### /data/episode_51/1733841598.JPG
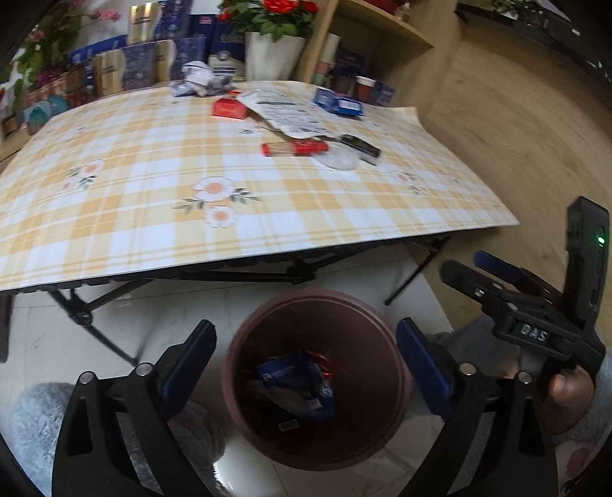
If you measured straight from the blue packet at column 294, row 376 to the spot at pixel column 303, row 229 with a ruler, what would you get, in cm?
Around 31.5 cm, point to point.
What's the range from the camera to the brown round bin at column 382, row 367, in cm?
Estimated at 34.0 cm.
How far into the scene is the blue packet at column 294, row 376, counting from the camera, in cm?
About 39.2 cm from the camera.
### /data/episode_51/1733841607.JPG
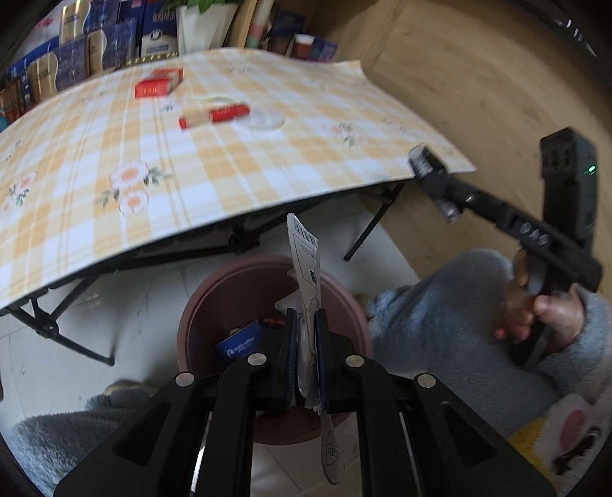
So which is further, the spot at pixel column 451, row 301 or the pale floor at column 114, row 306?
The pale floor at column 114, row 306 is further away.
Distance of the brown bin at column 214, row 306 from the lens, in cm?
32.6 cm, roughly.
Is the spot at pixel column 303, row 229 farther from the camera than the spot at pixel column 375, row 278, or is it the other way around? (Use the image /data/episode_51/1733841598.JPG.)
My answer is the spot at pixel column 375, row 278.
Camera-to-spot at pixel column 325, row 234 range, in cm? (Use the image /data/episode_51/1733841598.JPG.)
About 19.9 cm from the camera.
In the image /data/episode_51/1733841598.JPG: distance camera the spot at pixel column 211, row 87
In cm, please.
It's 36.2 cm away.
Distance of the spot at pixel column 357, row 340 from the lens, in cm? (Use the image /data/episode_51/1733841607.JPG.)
32.4 cm or so.
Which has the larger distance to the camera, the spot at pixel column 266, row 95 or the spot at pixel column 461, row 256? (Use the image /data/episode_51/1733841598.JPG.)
the spot at pixel column 461, row 256
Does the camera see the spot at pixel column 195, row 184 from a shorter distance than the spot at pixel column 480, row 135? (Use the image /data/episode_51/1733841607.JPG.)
yes
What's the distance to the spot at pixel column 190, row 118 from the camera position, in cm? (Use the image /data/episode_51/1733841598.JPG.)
Estimated at 29.1 cm.
